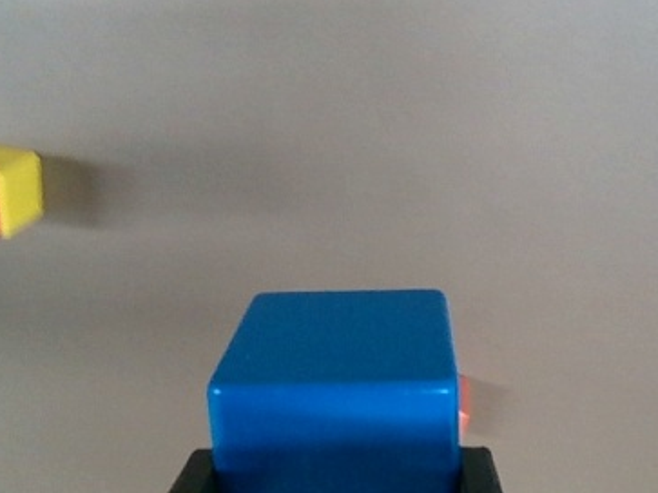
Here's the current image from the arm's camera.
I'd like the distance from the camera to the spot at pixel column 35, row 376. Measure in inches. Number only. 24.8
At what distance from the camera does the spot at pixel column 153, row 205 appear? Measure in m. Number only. 0.545
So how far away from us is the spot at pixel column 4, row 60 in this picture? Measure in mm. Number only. 516
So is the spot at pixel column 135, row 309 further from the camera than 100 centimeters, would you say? No.
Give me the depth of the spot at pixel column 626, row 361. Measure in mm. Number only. 528
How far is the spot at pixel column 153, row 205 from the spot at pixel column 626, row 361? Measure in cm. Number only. 38.3
